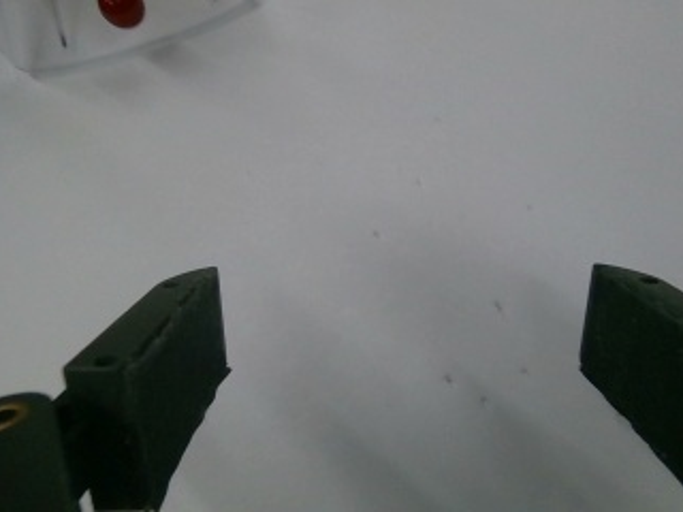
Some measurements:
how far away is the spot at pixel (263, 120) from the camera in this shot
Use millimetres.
192
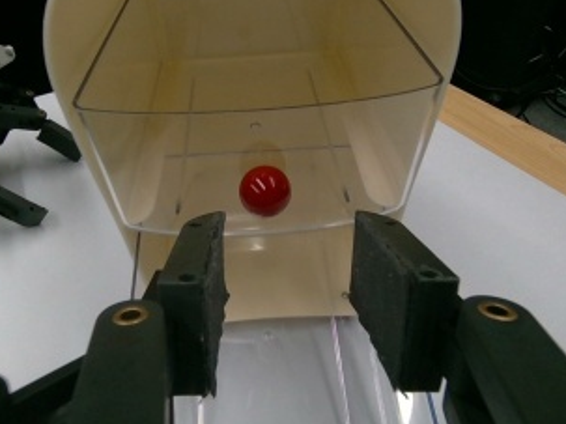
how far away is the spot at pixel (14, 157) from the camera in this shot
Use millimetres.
373
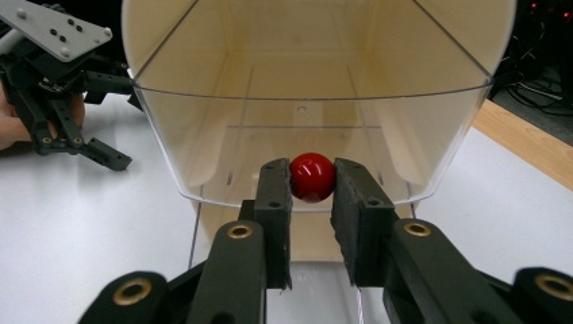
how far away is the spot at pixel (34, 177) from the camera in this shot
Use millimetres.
292
